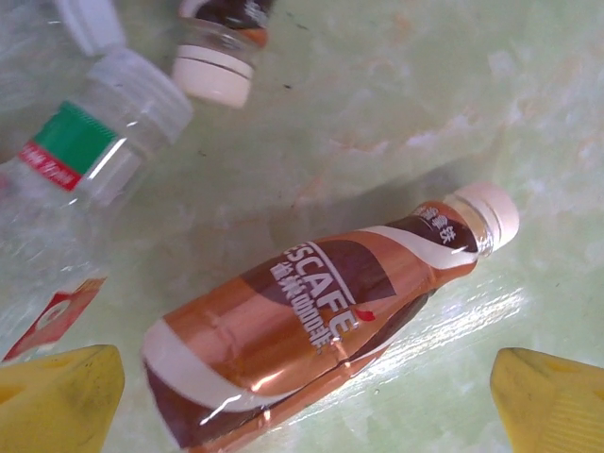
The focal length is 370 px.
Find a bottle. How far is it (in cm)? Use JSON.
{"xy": [259, 348], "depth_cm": 12.4}
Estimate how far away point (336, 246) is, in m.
0.144
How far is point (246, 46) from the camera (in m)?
0.150
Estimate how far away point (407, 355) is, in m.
0.192
